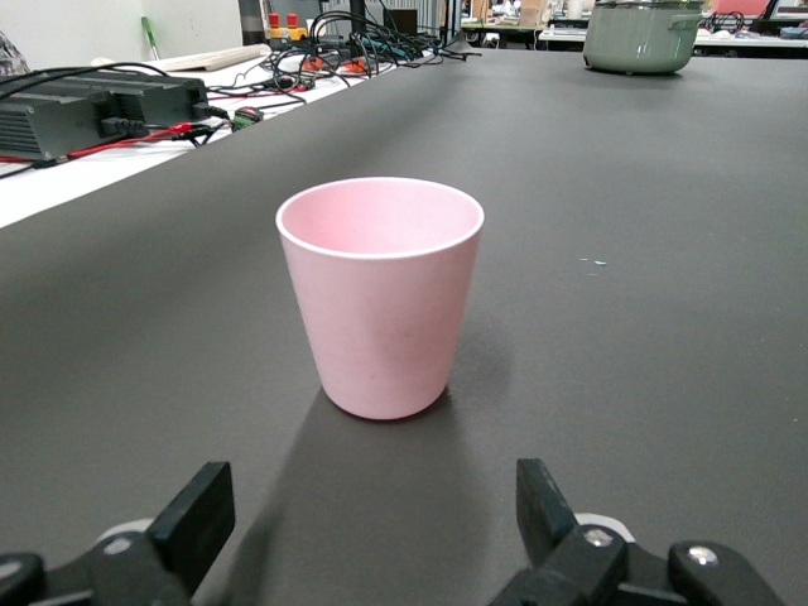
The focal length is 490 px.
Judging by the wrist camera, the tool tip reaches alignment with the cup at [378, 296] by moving up.
